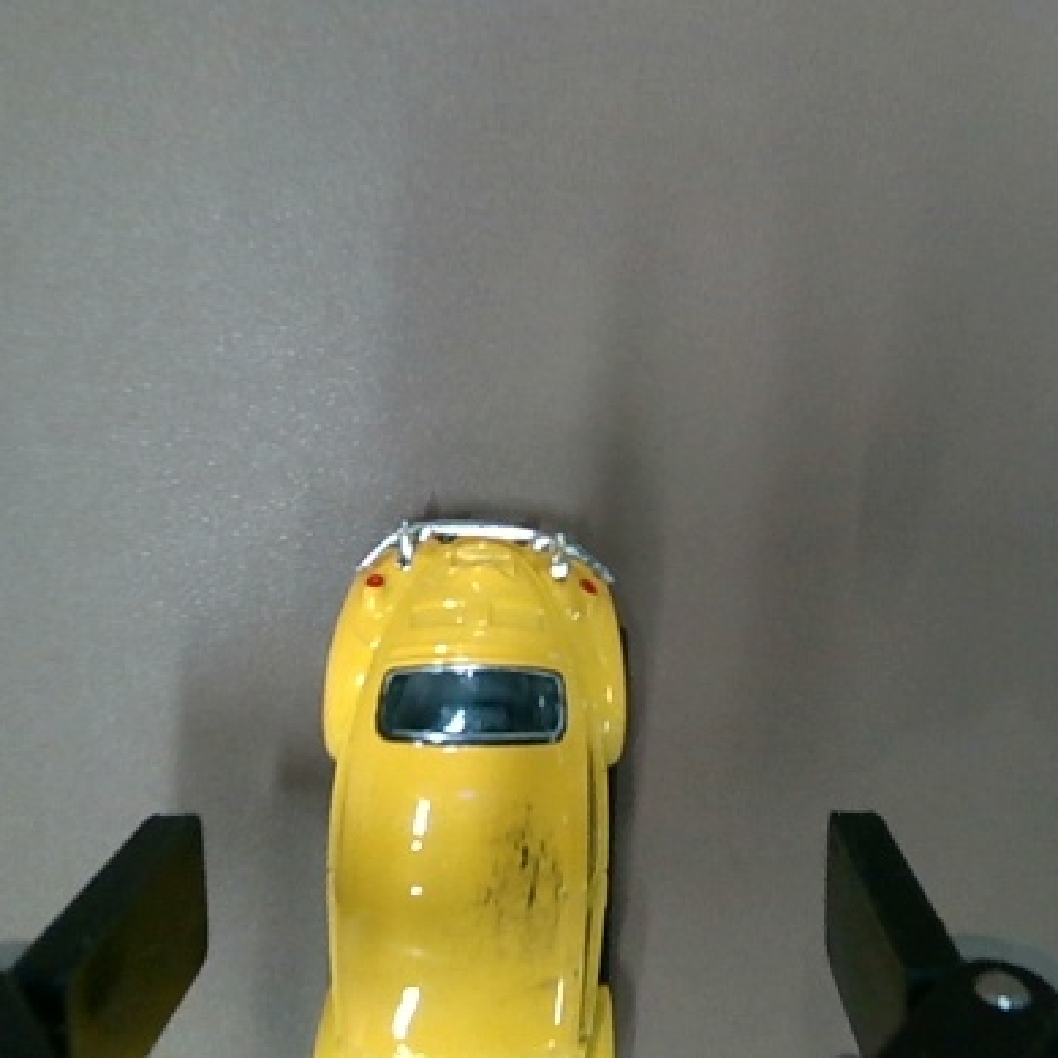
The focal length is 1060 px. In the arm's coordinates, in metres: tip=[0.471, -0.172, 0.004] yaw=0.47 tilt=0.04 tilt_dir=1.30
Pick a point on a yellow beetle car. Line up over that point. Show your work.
Yellow beetle car: at (477, 654)
Spot straight below the gripper: (518, 834)
Gap right in the image ≈ -0.004 m
Gap up in the image ≈ 0.034 m
Image right, in the arm's axes = (cos(yaw), sin(yaw)) = (cos(0.47), sin(0.47)) = (0.892, 0.453)
Image up, in the arm's axes = (-sin(yaw), cos(yaw)) = (-0.453, 0.892)
Move = gap right × image right + gap up × image up = -0.004 × (0.892, 0.453) + 0.034 × (-0.453, 0.892) = (-0.019, 0.029) m
New position = tip + move = (0.471, -0.172) + (-0.019, 0.029) = (0.452, -0.143) m
Length of the move = √((-0.019)² + 0.029²) = 0.035 m
Lined up already (within 0.02 m)? 0.035 ≥ 0.02, so no
